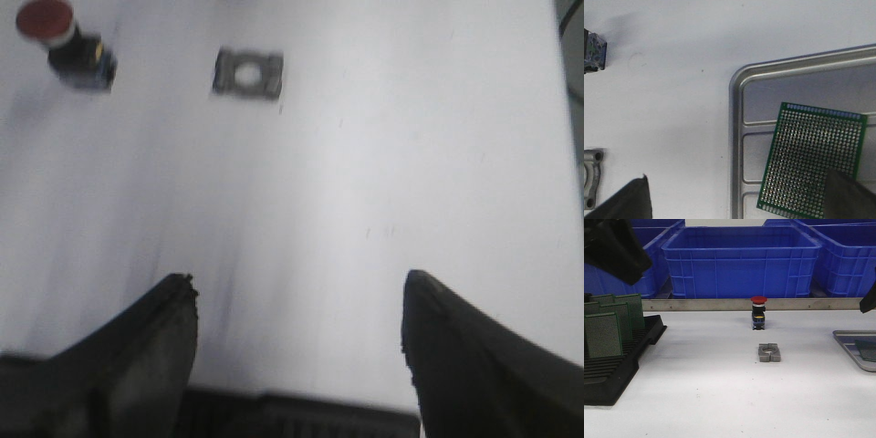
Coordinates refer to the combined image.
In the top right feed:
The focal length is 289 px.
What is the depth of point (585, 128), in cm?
29.1
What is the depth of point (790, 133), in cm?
21.5
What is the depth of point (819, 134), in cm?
20.7
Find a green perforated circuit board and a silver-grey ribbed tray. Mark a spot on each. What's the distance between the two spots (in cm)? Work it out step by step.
Green perforated circuit board: pixel (813, 164), depth: about 20.3 cm
Silver-grey ribbed tray: pixel (739, 100), depth: about 23.6 cm
Difference in the image plane: about 6.9 cm
Depth difference = 23.6 - 20.3 = 3.3 cm
Total distance = sqrt(difference in the image plane^2 + depth difference^2) = sqrt(6.9^2 + 3.3^2) = 7.6 cm
